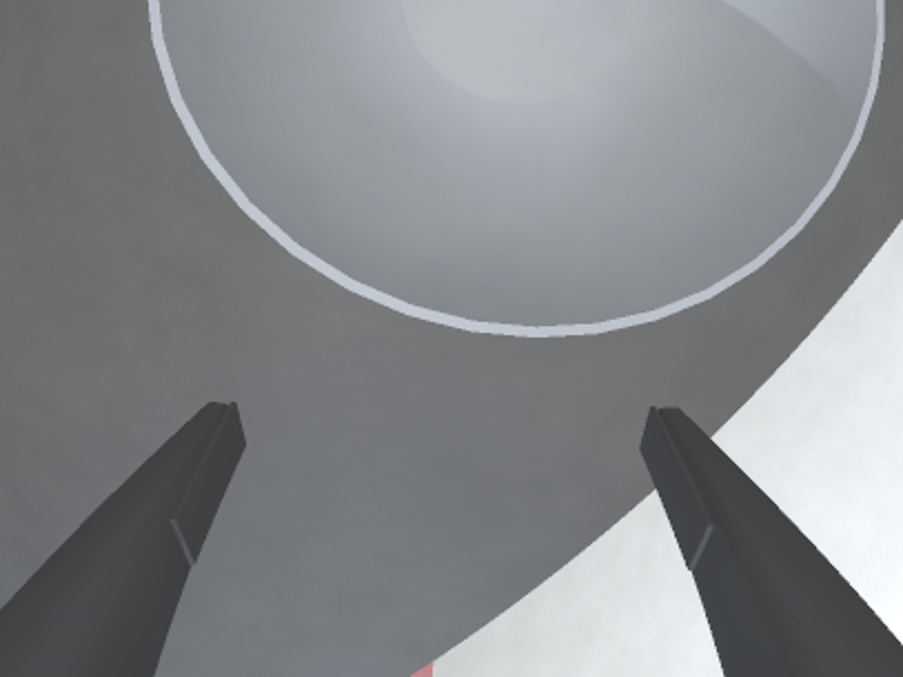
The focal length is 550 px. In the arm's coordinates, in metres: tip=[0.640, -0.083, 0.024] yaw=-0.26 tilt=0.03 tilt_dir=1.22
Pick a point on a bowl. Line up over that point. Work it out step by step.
Bowl: pixel (520, 56)
Spot straight below the gripper: (443, 267)
Error right in the image ≈ 0.025 m
Error up in the image ≈ 0.079 m
Image right, in the arm's axes = (cos(yaw), sin(yaw)) = (cos(-0.26), sin(-0.26)) = (0.966, -0.257)
Image up, in the arm's axes = (-sin(yaw), cos(yaw)) = (0.257, 0.966)
Move = error right * image right + error up * image up = 0.025 * (0.966, -0.257) + 0.079 * (0.257, 0.966) = (0.044, 0.070) m
New position = tip + move = (0.640, -0.083) + (0.044, 0.070) = (0.684, -0.013) m
Distance to move = sqrt(0.044^2 + 0.070^2) = 0.083 m
Lined up before the move (within 0.02 m)? 0.083 >= 0.02, so no
